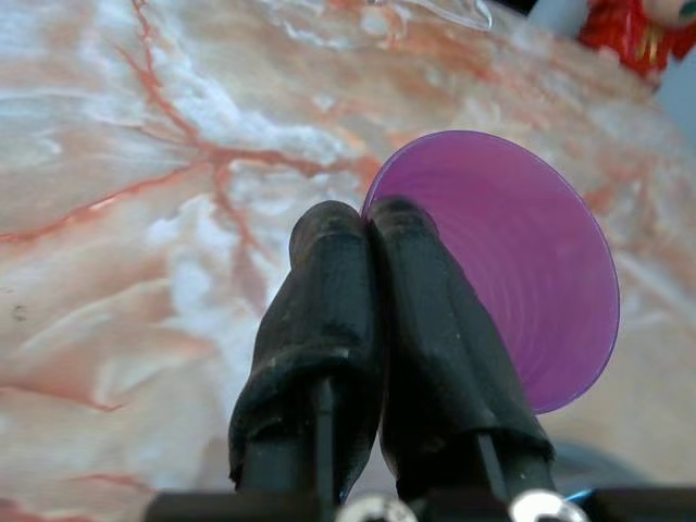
Find the distance between the purple cup at (512, 261) and the camera. No need to be exact.
Answer: 15cm.
Distance of the surface at (588, 20) from the lens? No need to be exact.
Answer: 110cm.
Work out how far the purple cup at (512, 261) is from the surface at (215, 427). No need to be exact.
Answer: 13cm.
So how much further back is the surface at (298, 85) than the surface at (215, 427), then? No need to be exact.
Answer: 17cm.
From the camera's viewpoint, is the surface at (452, 89) closer in than the surface at (382, 136)?
Answer: No.
camera-to-surface at (671, 34) minus camera-to-surface at (663, 287)? No need to be exact.
Answer: 67cm.
